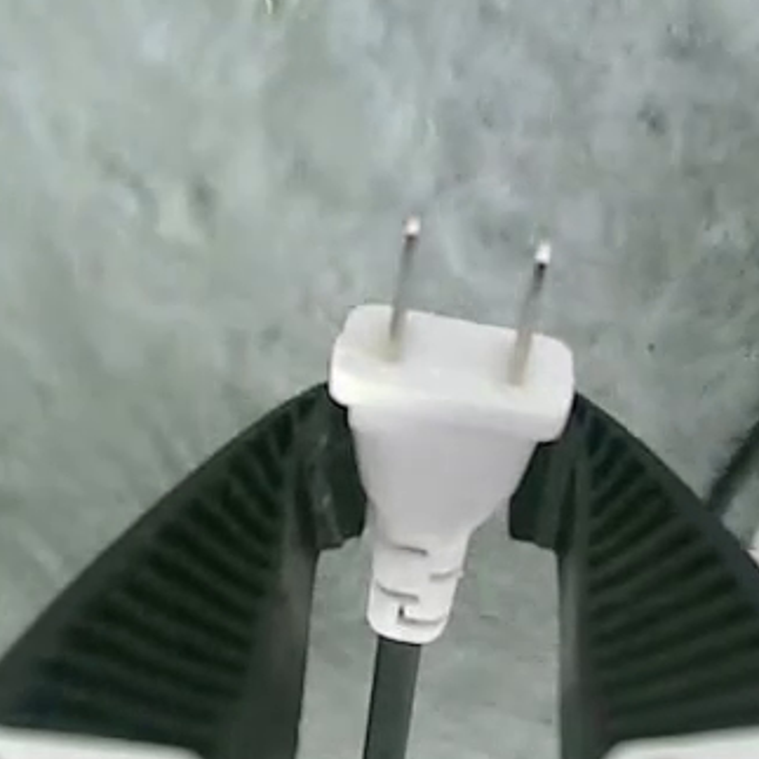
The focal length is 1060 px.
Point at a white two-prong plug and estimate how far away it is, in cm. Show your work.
Pixel: (449, 384)
Edge pixels: (332, 361), (520, 473)
Apparent size = sqrt((520 - 332)^2 + (473 - 361)^2) = 219 px
True size: about 2.5 cm
Distance from the camera = focal length * true size / apparent size = 1060 * 2.5 / 219 = 12.1 cm
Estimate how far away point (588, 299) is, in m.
0.200
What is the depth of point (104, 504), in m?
0.210
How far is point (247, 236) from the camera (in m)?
0.190
